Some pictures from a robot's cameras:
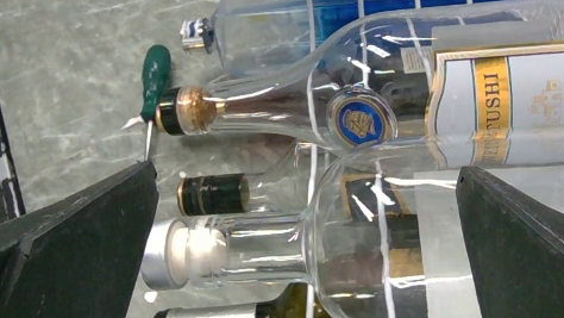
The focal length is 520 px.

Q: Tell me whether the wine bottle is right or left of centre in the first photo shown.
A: right
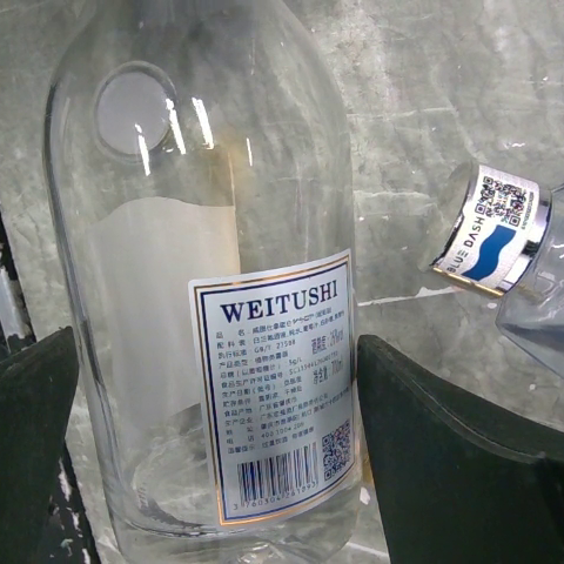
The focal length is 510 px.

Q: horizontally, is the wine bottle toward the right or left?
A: left
